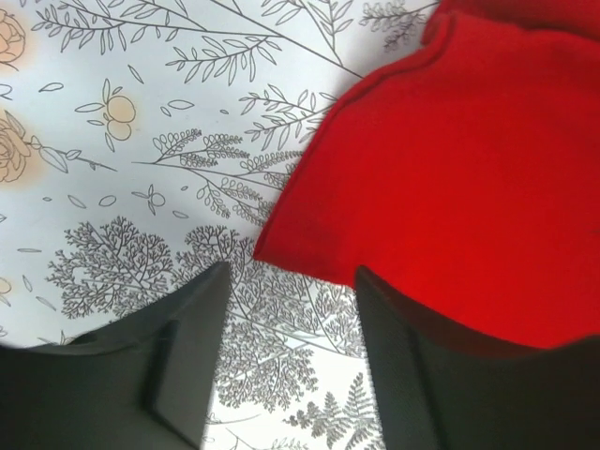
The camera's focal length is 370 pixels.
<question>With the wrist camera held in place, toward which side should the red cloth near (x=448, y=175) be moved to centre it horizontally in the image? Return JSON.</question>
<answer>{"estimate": "left"}</answer>
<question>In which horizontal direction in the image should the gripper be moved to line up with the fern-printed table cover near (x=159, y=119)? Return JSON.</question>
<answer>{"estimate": "left"}</answer>
